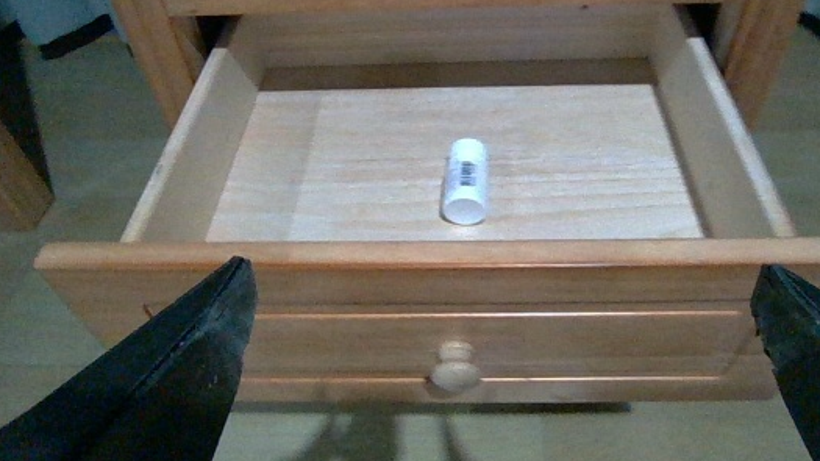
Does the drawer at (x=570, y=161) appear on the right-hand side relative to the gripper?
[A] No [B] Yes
B

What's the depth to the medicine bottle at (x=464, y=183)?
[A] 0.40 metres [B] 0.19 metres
A

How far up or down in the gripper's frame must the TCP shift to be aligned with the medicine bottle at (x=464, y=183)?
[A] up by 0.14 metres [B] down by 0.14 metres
B

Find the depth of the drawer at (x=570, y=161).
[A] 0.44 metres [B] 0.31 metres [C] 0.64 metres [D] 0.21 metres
A

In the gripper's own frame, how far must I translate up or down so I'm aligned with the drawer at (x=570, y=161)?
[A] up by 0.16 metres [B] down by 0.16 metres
B

